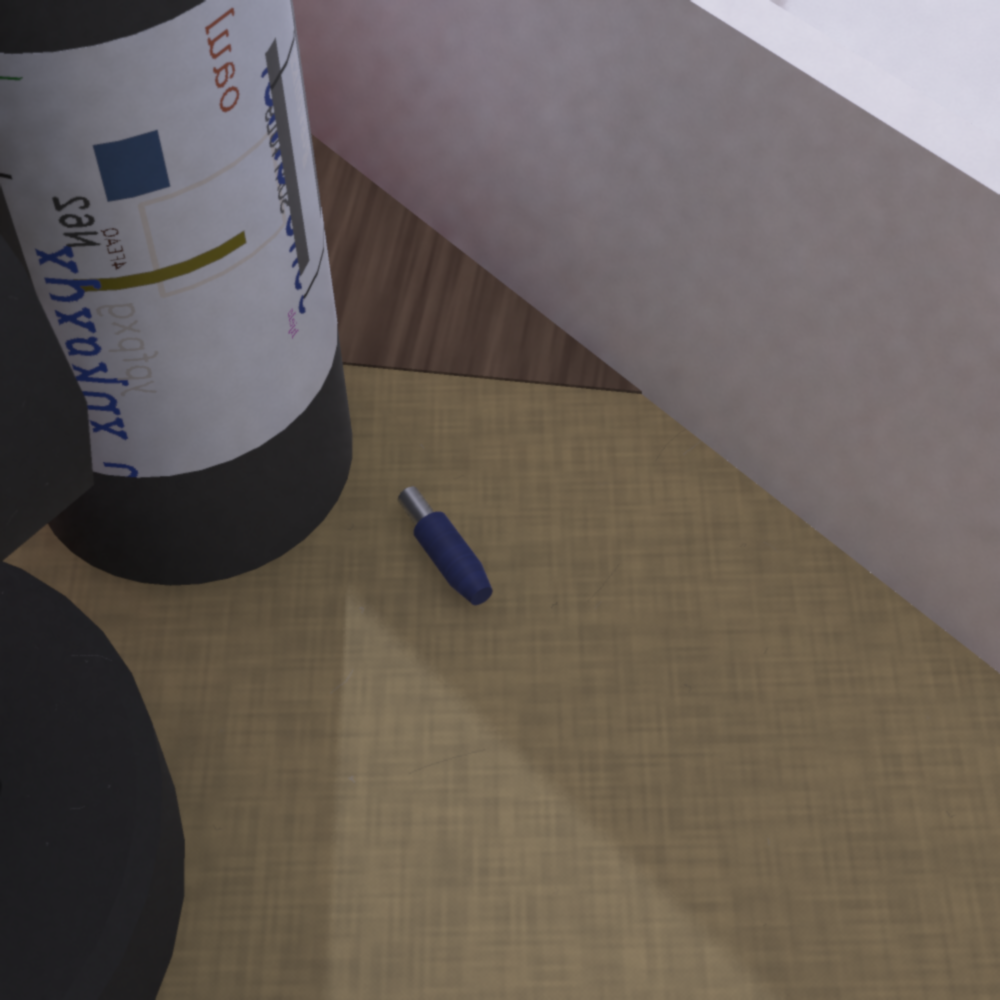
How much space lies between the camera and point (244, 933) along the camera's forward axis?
1.176 feet

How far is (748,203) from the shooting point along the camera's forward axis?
365 mm

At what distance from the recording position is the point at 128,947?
325 millimetres

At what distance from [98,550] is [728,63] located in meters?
0.174

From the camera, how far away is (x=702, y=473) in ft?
1.397

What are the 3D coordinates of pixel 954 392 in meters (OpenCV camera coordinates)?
(0.088, -0.021, 0.348)

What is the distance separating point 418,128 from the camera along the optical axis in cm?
45.1

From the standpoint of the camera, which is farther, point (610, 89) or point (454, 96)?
point (454, 96)

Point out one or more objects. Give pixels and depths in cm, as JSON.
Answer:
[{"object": "plug", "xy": [446, 548], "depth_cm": 40.4}]

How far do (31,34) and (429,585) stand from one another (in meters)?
0.164

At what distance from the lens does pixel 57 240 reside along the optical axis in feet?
1.057

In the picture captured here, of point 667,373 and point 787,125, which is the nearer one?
point 787,125

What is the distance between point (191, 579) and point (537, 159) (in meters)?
0.125

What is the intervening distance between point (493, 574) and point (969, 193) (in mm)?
145

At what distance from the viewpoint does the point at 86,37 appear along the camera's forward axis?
28.8 cm

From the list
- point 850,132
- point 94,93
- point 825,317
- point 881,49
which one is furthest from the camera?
point 881,49

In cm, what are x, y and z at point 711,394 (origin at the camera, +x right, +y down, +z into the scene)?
(4.9, -2.4, 41.6)

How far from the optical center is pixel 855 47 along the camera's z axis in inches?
20.21
